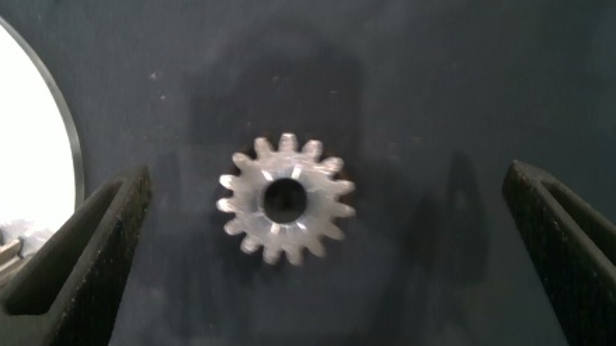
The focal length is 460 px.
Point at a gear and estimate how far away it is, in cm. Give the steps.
Pixel: (284, 203)
Endpoints: (286, 133), (286, 254)
Size in the image = 254 - 133 = 121 px
Actual size: about 3.8 cm
Distance from the camera = focal length * actual size / size in the image = 460 * 3.8 / 121 = 14.4 cm
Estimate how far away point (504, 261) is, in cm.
17.2
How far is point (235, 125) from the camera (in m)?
0.161
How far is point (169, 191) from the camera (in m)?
0.167
